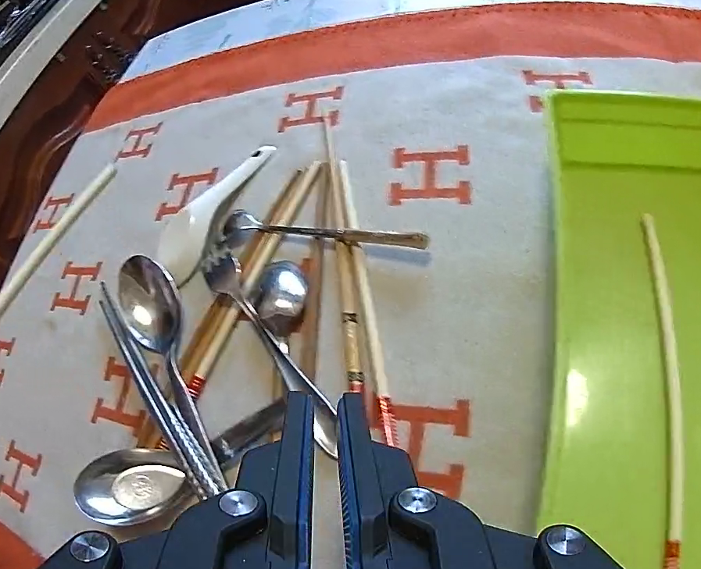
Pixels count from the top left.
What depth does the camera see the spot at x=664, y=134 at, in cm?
20.2 cm
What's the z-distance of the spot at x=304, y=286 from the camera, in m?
0.252 m
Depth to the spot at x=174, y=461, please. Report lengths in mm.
222 mm
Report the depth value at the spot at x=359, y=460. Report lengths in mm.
93 mm
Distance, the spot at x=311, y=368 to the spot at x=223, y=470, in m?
0.068 m
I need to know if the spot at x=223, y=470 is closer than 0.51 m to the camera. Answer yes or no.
Yes
